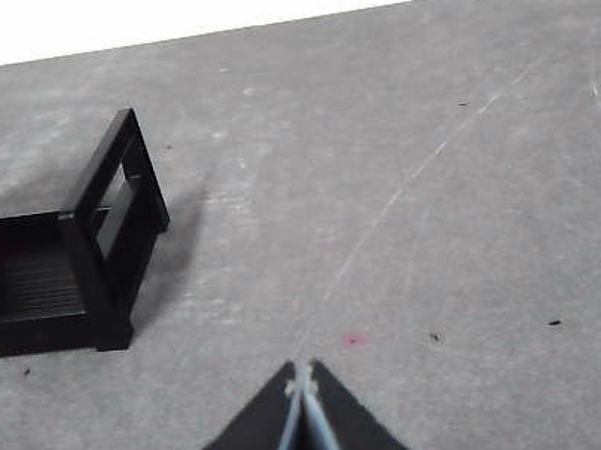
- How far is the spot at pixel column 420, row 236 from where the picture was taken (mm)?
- approximately 370 millimetres
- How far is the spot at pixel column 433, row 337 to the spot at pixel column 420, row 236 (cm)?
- approximately 8.1 centimetres
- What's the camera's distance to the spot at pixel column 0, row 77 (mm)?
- approximately 742 millimetres
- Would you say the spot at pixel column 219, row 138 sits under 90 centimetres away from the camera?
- yep
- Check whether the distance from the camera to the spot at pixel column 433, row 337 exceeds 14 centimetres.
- yep
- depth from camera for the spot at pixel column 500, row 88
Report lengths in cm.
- approximately 51.6 centimetres
